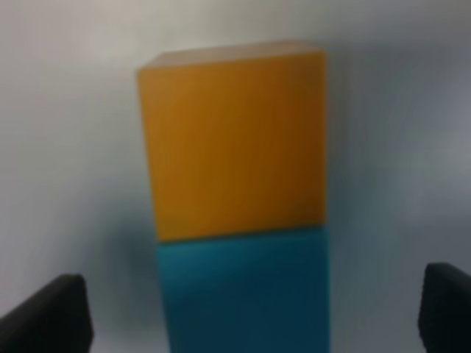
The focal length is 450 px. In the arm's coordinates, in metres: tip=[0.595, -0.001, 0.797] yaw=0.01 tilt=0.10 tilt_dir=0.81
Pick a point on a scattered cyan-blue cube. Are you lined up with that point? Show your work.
Scattered cyan-blue cube: at (243, 290)
Going straight down, the gripper lands at: (246, 288)
Gap right in the image ≈ 0.000 m
Gap up in the image ≈ -0.001 m
Image right, in the arm's axes = (cos(yaw), sin(yaw)) = (cos(0.01), sin(0.01)) = (1.000, 0.010)
Image up, in the arm's axes = (-sin(yaw), cos(yaw)) = (-0.010, 1.000)
Move = gap right × image right + gap up × image up = 0.000 × (1.000, 0.010) + (-0.001) × (-0.010, 1.000) = (0.000, -0.001) m
Goal = tip + move = (0.595, -0.001) + (0.000, -0.001) = (0.595, -0.002) m
Distance to move = √(0.000² + (-0.001)²) = 0.001 m
Lined up (within 0.02 m)? 0.001 < 0.02, so yes
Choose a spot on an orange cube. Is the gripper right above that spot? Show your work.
Orange cube: at (232, 140)
Going straight down, the gripper lands at: (246, 288)
Gap right in the image ≈ -0.004 m
Gap up in the image ≈ 0.039 m
Image right, in the arm's axes = (cos(yaw), sin(yaw)) = (cos(0.01), sin(0.01)) = (1.000, 0.010)
Image up, in the arm's axes = (-sin(yaw), cos(yaw)) = (-0.010, 1.000)
Move = gap right × image right + gap up × image up = -0.004 × (1.000, 0.010) + 0.039 × (-0.010, 1.000) = (-0.004, 0.039) m
Goal = tip + move = (0.595, -0.001) + (-0.004, 0.039) = (0.591, 0.038) m
Distance to move = √((-0.004)² + 0.039²) = 0.039 m
Lined up (within 0.02 m)? 0.039 ≥ 0.02, so no
